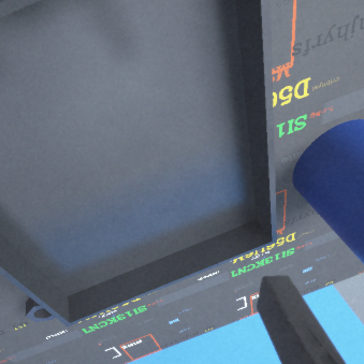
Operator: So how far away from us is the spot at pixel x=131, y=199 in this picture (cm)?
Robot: 22.4 cm
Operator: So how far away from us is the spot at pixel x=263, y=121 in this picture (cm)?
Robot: 19.0 cm
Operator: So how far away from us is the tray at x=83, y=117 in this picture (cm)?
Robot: 17.2 cm
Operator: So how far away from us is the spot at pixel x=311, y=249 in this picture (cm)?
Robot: 36.5 cm
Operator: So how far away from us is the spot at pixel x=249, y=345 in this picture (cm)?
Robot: 59.4 cm
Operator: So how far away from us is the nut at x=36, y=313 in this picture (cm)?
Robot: 26.5 cm
